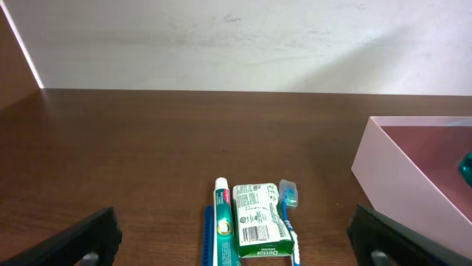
Q1. What is the depth gap between the gripper fingertips and the green packet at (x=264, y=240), along the approach direction only? No need to be exact. Reply in plain English.
A1. 9 cm from the fingertips.

Q2. What is the depth gap between the gripper fingertips and the toothbrush, along the approach direction only? No need to be exact. Reply in plain English.
A2. 19 cm from the fingertips.

Q3. The green packet: lateral and vertical shift needed to align the TCP? No need to be exact. Reply in plain English.
A3. 3 cm to the right and 12 cm down should do it.

